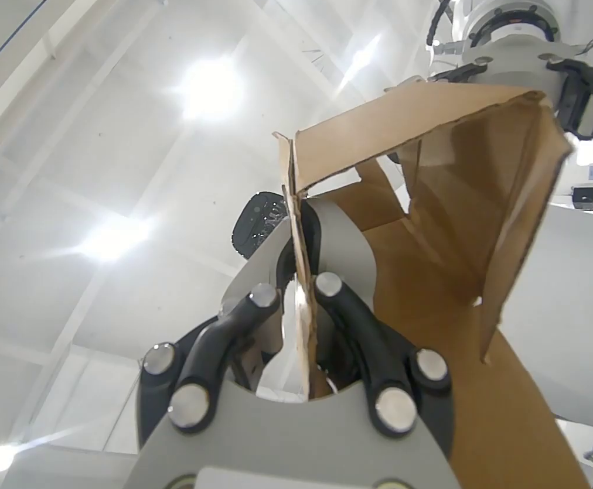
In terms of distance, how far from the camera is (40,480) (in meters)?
3.56

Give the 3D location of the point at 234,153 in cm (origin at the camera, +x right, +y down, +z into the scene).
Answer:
(-87.0, -132.2, 393.5)

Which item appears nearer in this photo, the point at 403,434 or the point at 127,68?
the point at 403,434

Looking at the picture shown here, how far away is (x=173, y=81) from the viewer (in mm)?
3527

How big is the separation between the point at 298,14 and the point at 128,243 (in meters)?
4.14

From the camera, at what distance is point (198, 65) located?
358.5 cm

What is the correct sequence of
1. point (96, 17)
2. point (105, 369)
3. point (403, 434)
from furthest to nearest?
1. point (105, 369)
2. point (96, 17)
3. point (403, 434)

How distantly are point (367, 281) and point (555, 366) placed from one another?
302 millimetres

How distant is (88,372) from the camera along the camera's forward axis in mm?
3814

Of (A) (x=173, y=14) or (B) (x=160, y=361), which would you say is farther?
(A) (x=173, y=14)

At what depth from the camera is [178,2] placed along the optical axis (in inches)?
132.10

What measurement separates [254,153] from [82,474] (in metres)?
5.25

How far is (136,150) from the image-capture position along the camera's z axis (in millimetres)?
3550

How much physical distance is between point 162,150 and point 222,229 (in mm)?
1380

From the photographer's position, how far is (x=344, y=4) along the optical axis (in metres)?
3.97

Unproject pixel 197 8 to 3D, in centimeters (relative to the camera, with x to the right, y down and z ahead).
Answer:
(-136.3, -328.2, 343.6)

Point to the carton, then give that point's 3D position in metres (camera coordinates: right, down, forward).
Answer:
[449,196], at (0.085, -0.026, 0.154)

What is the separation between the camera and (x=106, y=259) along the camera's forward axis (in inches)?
144.42
